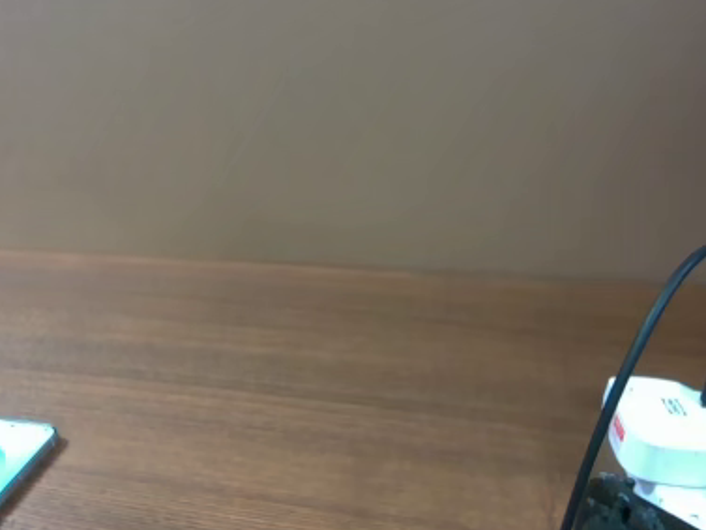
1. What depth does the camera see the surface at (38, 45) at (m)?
About 0.59m.
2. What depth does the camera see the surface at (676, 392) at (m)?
About 0.35m.
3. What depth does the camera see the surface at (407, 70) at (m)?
About 0.57m.
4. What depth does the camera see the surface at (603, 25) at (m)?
About 0.55m.
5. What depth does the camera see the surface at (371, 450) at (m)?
About 0.39m.
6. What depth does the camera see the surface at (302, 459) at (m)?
About 0.38m.
